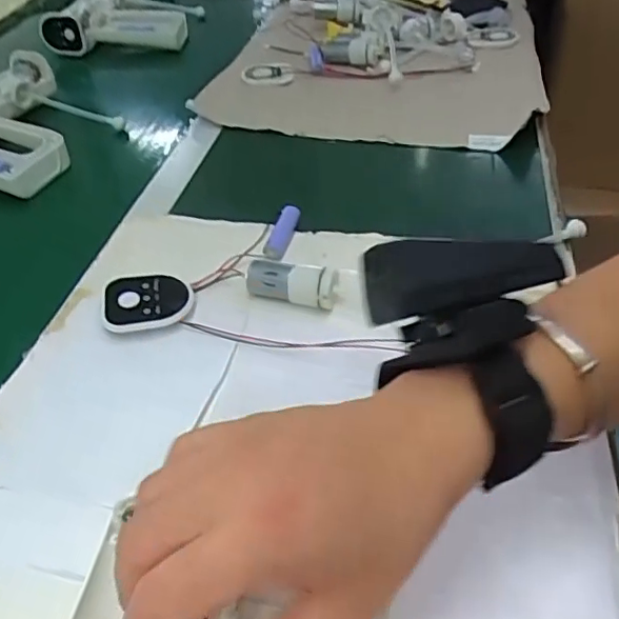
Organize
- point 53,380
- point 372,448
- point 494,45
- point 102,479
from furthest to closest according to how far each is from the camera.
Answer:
point 494,45
point 53,380
point 102,479
point 372,448

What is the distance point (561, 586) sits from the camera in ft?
0.898

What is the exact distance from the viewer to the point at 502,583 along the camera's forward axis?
275 millimetres

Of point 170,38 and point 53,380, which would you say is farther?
point 170,38

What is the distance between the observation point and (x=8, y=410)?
0.346 meters

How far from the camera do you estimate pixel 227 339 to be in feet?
1.277

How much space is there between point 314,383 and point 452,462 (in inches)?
6.49

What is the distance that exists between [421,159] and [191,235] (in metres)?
0.227

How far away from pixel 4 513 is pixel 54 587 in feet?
0.158

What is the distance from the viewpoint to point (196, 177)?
0.649 metres

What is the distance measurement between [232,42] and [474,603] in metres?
0.838

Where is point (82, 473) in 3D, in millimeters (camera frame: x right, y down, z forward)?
(-116, 84, 316)

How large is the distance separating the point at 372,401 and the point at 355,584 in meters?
0.068

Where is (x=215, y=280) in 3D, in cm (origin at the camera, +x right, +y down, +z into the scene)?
(-6.4, -2.0, 41.9)

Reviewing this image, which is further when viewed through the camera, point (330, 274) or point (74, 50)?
point (74, 50)

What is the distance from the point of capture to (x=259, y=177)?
63.2 cm

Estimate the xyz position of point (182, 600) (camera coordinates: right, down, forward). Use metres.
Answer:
(-0.036, 0.084, 0.177)

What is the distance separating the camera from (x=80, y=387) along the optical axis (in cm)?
34.9

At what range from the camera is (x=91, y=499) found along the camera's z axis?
1.005 feet

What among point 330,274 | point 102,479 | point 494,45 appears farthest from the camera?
point 494,45

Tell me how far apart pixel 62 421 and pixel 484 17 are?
69.3 centimetres

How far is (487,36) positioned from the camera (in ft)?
2.422
